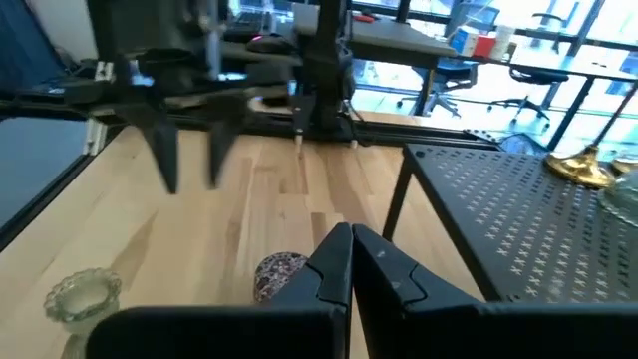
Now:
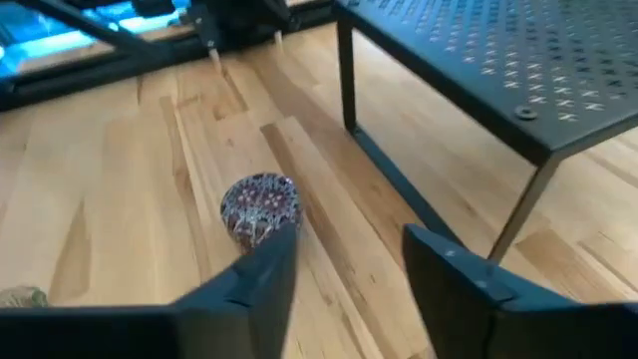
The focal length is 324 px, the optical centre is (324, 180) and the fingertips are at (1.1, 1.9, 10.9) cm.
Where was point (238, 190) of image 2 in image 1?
[276, 261]
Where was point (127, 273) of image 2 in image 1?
[163, 286]
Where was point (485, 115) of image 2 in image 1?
[484, 284]
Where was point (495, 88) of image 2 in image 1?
[502, 268]
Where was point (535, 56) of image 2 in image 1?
[546, 254]
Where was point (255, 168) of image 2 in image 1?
[294, 245]
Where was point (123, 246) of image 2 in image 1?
[169, 263]
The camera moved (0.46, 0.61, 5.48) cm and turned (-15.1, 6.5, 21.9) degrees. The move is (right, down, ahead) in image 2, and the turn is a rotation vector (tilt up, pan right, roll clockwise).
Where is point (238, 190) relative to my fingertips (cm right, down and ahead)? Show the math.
Match in image 1: (276, 261)
Lens distortion: small
With the camera's turn undone = (276, 261) rotated by (15.1, -6.5, -21.9) degrees = (258, 195)
Parallax in x = 258 - 238 = 20 px
Pixels from centre = 258 - 324 = -66 px
Depth = (focal length × move right - pixels from centre × move ahead) / parallax = (324 × 0.46 - (-66) × 5.48) / 20 = (149.04 - (-361.68)) / 20 = 510.72 / 20 = 25.5 cm
Right of the camera = (x - centre x) × depth / focal length = (238 - 324) × 25.5 / 324 = -6.8 cm
Down from the camera = (y - centre y) × depth / focal length = (190 - 180) × 25.5 / 324 = 0.8 cm
From the fingertips = (right, down, depth) - fingertips = (-6.8, 0.8, 25.5) - (1.1, 1.9, 10.9) = (-7.9, -1.1, 14.6) cm
Would closing now pinch that exact spot? no
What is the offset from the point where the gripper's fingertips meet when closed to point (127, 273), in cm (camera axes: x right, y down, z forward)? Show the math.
Match in image 1: (163, 286)
Lens distortion: small
With the camera's turn undone = (163, 286) rotated by (15.1, -6.5, -21.9) degrees = (165, 260)
Parallax in x = 165 - 127 = 38 px
Pixels from centre = 165 - 324 = -159 px
Depth = (focal length × move right - pixels from centre × move ahead) / parallax = (324 × 0.46 - (-159) × 5.48) / 38 = (149.04 - (-871.32)) / 38 = 1020.36 / 38 = 26.9 cm
Right of the camera ≈ -16.7 cm
Down from the camera ≈ 7.8 cm
From the fingertips = (right, down, depth) - fingertips = (-16.7, 7.8, 26.9) - (1.1, 1.9, 10.9) = (-17.8, 5.9, 16.0) cm
Would closing now pinch that exact spot? no
